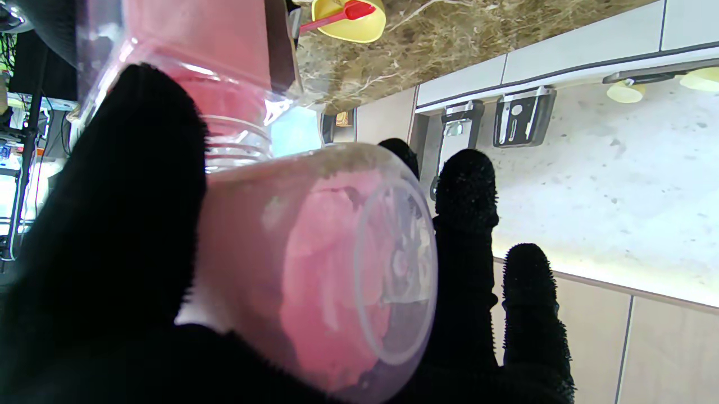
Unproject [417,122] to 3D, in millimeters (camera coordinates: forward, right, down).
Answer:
(758, 132, -209)

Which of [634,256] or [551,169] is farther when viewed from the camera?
[551,169]

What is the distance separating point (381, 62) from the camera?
1.866 feet

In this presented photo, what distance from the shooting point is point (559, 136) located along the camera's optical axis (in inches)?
19.74

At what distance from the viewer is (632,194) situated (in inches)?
16.35

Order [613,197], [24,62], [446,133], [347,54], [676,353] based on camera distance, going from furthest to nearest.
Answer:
[24,62] → [446,133] → [347,54] → [613,197] → [676,353]

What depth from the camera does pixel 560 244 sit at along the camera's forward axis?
1.535 ft

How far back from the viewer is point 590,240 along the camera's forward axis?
0.441 m

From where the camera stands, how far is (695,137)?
14.95 inches

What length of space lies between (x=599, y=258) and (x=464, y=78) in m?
0.414

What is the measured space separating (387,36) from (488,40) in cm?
15.6

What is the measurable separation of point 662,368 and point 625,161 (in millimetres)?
267

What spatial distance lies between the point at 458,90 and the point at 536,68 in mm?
160

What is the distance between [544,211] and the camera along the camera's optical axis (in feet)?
1.626

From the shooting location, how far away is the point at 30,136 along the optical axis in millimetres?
1475

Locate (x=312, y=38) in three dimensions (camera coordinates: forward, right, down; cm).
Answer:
(51.1, -8.6, -28.2)

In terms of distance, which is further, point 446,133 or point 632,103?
point 446,133
